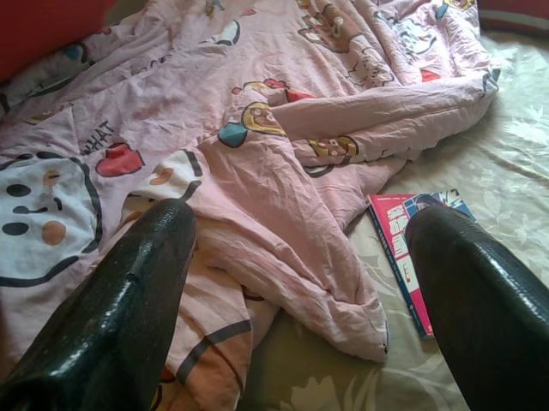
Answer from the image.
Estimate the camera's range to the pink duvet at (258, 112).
48.2 cm
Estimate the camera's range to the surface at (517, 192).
57.4 cm
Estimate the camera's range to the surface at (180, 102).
60.8 cm
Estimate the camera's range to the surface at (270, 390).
36.9 cm
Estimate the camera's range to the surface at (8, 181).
43.7 cm
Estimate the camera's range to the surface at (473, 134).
67.3 cm
